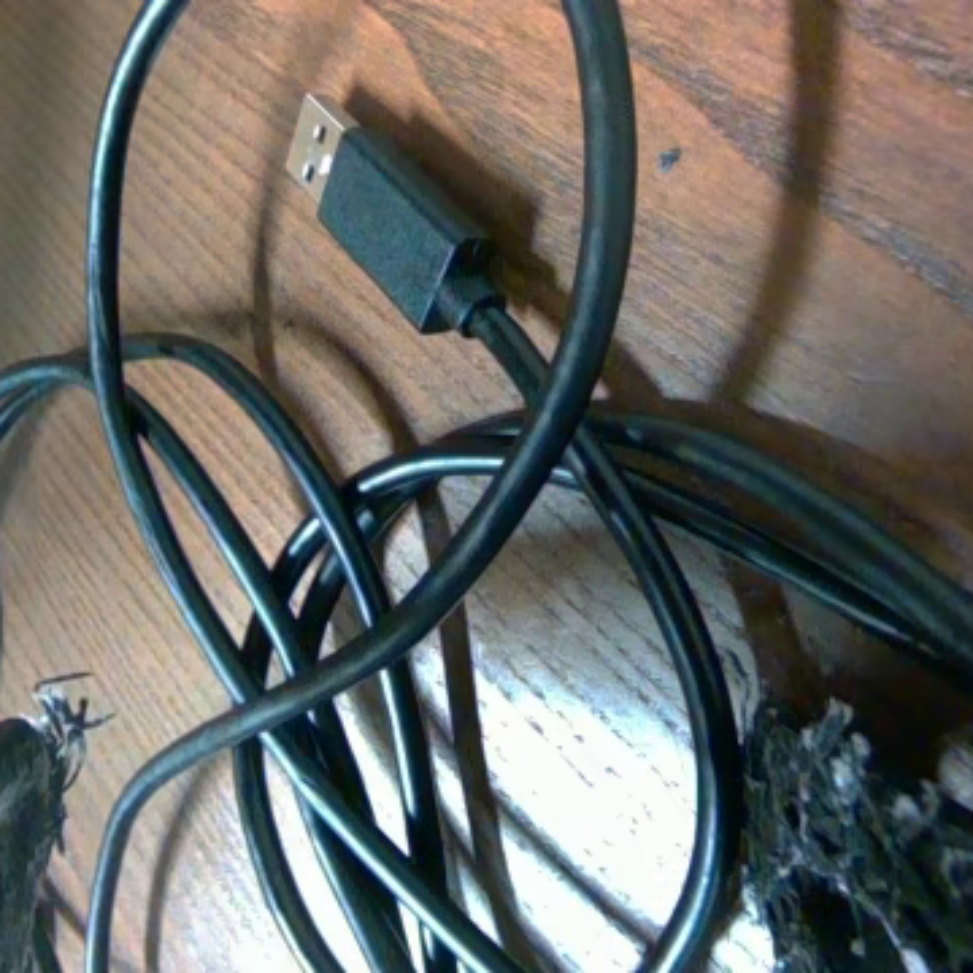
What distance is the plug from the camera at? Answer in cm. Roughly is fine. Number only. 11
